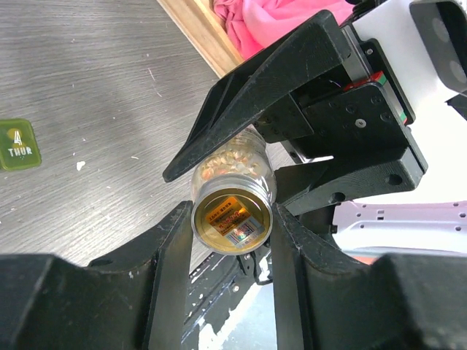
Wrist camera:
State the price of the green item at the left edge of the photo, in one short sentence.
I can't tell its price from the photo.
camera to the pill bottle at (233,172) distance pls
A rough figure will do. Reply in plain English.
About 146 mm.
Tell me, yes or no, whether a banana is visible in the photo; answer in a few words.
No, there isn't one.
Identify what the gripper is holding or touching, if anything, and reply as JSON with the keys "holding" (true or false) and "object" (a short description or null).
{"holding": true, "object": "clear cylindrical container with an orange label on its round end"}
